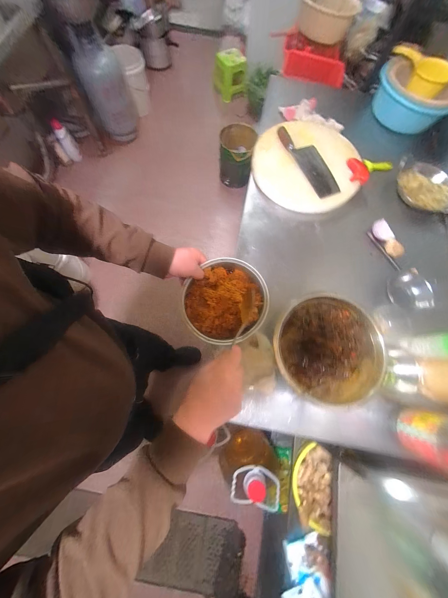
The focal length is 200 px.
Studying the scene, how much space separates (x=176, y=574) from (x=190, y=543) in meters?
0.140

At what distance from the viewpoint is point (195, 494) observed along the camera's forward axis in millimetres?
1139

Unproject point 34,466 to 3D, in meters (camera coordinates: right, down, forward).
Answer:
(-0.201, 0.178, 0.214)

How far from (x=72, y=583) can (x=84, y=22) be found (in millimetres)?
2369

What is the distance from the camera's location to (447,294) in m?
0.795

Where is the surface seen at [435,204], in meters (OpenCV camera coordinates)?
(0.804, -0.358, 0.767)

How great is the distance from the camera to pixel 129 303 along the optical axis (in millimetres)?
1436

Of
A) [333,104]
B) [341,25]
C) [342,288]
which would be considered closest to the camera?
[342,288]

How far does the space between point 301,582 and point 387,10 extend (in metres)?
2.943

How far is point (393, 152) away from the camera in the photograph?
1.021 metres

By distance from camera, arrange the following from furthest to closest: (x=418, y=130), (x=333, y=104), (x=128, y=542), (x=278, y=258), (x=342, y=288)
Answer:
(x=333, y=104) > (x=418, y=130) > (x=342, y=288) > (x=278, y=258) > (x=128, y=542)

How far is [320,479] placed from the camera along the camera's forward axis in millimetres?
707

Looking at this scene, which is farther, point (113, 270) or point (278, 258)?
point (113, 270)

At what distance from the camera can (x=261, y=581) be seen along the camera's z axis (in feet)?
3.462

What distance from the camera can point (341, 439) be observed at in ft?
1.770

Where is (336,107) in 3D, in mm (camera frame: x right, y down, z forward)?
(582, -994, 1047)

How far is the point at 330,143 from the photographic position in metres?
0.855

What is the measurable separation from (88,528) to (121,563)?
5.4cm

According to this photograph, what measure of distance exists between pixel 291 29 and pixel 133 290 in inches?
70.63

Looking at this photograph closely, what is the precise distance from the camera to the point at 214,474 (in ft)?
3.841

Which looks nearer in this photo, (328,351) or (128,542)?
(128,542)

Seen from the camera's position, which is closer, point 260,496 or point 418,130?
point 260,496

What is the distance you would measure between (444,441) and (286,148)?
3.248 feet
